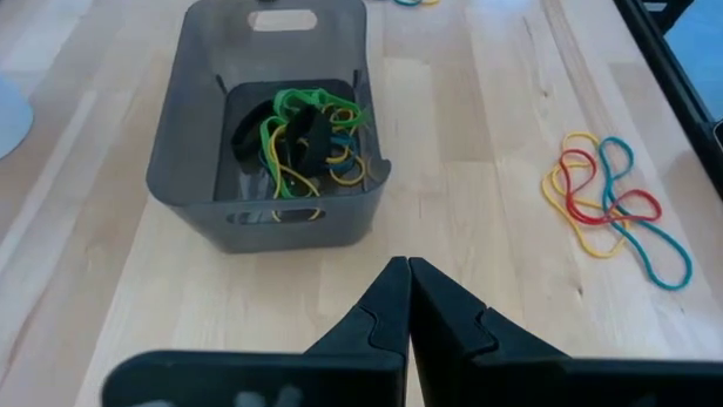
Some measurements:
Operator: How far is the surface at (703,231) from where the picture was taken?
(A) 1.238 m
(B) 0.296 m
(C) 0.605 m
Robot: B
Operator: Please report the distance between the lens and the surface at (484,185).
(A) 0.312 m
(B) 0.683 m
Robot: A
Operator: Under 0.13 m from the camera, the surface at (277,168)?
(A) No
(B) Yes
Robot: A
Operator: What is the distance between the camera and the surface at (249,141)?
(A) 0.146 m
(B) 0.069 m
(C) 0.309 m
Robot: C
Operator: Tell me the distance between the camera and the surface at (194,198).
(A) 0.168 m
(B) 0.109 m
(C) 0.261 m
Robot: C
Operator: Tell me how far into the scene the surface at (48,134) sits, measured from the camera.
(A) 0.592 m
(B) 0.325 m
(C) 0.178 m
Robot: B
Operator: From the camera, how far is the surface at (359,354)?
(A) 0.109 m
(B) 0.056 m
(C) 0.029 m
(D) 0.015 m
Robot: B
